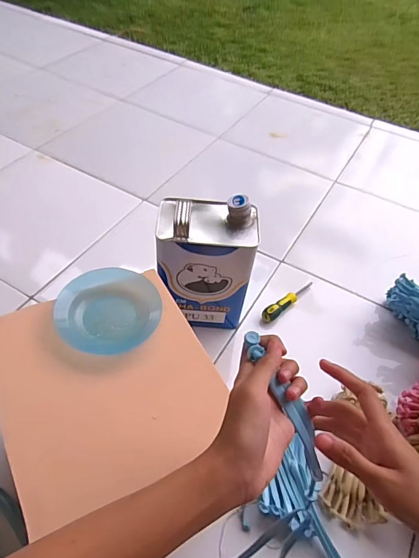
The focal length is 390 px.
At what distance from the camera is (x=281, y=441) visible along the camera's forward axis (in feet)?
1.000

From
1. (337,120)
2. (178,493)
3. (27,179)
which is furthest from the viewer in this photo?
(337,120)

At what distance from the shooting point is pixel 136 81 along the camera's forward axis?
1450 millimetres

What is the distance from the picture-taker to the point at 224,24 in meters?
2.332

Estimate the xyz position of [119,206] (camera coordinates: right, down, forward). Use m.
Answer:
(-0.289, -0.230, 1.247)

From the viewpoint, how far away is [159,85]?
1.449 m

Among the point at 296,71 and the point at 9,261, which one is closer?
the point at 9,261

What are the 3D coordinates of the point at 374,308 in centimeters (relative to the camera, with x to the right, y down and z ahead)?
(36.7, 6.7, 87.9)

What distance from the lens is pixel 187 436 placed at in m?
0.408

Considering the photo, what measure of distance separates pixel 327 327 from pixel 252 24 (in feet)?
7.111

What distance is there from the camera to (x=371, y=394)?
0.310 metres

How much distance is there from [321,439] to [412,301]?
0.550 metres

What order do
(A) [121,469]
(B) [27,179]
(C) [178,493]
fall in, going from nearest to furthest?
(C) [178,493] < (A) [121,469] < (B) [27,179]

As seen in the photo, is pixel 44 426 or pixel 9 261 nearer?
pixel 44 426

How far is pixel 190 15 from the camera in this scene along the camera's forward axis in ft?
7.708

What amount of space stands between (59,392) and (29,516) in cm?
12.1

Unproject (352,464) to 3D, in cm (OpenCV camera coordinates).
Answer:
(10.4, 13.5, 28.3)

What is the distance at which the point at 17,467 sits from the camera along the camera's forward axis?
0.370 metres

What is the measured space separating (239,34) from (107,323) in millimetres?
2333

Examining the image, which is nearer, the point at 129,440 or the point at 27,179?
the point at 129,440

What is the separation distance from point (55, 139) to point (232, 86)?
0.708 meters

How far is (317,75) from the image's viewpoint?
205.9 cm

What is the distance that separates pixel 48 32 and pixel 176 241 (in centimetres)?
153.4
